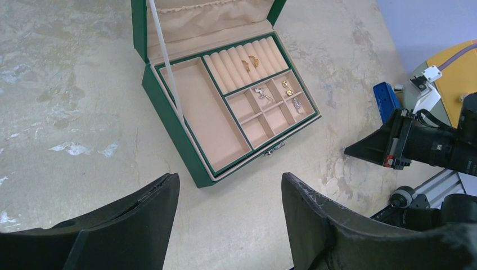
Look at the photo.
Input: Is the target, the open box at (169, 107), left or right of where the fingers are?
Output: left
Input: How far ahead along the tool axis is the open box at (169, 107) from the TCP? Roughly is fine.
Output: 15 centimeters
